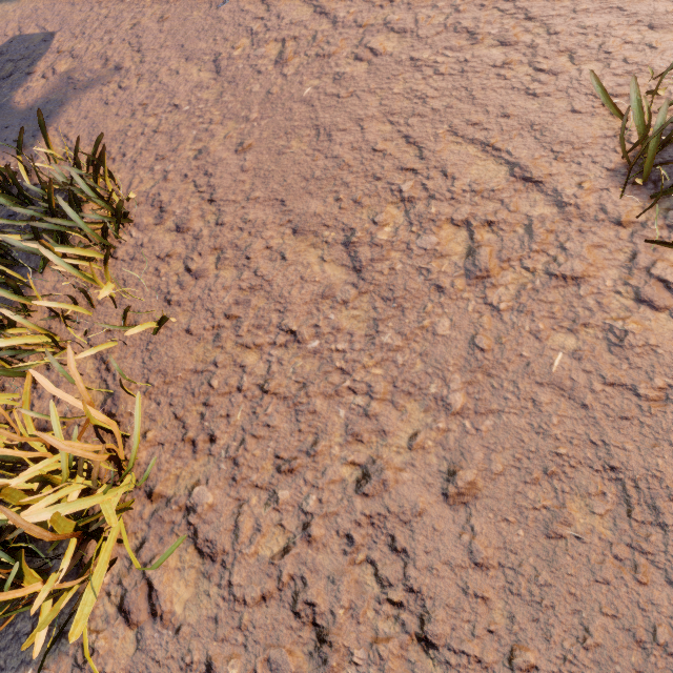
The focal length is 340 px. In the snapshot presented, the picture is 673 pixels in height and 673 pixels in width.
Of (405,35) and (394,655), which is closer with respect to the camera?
(394,655)

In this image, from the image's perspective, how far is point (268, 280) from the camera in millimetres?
3756

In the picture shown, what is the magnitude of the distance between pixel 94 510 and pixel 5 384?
6.94ft

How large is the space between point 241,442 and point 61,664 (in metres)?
2.15

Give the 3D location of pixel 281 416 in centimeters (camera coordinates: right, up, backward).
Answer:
(-50, -73, -307)

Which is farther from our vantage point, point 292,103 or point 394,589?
point 292,103

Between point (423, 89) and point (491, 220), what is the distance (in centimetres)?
239

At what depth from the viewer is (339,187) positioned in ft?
13.5

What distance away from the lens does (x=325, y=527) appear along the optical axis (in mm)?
2662

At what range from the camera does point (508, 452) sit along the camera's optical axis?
2.61m

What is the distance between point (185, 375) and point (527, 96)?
202 inches

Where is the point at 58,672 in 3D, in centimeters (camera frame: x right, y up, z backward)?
(-220, -266, -266)

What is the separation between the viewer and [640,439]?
8.13 ft

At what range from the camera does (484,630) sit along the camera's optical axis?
2.29 m

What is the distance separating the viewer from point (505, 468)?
258cm

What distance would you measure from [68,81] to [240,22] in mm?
3769

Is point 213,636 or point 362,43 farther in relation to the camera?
point 362,43

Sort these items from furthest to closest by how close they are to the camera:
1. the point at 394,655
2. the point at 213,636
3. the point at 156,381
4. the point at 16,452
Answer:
the point at 156,381 > the point at 16,452 > the point at 213,636 > the point at 394,655

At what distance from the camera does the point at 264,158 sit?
15.2 ft

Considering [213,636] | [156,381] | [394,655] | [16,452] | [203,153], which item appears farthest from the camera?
[203,153]

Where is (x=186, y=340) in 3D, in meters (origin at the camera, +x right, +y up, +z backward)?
(-1.62, -0.04, -3.64)

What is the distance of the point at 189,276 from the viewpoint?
4027mm

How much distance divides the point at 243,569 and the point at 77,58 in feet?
33.6
